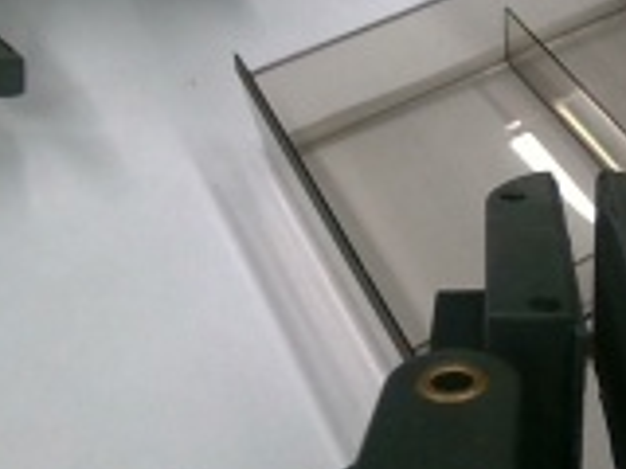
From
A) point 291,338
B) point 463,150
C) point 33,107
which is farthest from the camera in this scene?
point 33,107

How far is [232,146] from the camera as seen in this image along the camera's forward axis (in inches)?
8.54

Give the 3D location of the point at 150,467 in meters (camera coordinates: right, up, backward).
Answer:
(-0.029, -0.043, -0.170)

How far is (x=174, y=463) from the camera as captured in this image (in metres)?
0.17

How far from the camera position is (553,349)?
0.07 m

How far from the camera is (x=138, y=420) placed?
176mm

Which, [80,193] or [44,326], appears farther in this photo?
[80,193]

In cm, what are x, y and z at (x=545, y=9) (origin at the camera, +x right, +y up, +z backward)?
(6.1, 6.0, -21.6)

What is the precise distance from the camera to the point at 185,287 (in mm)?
193

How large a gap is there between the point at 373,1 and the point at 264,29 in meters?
0.03

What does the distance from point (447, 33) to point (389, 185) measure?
0.04m

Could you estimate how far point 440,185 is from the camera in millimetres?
198

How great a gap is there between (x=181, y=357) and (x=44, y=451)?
0.03 meters

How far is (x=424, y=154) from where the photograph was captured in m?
0.20

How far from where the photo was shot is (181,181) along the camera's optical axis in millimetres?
212

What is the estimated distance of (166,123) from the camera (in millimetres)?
226

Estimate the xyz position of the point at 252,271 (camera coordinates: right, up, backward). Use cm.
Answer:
(-1.2, -0.8, -19.3)

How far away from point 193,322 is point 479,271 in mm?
60

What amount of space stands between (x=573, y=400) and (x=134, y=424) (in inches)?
4.68

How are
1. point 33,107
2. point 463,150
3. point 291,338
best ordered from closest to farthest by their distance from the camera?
point 291,338
point 463,150
point 33,107

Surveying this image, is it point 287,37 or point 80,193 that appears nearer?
point 80,193

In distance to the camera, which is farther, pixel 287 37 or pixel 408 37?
pixel 287 37
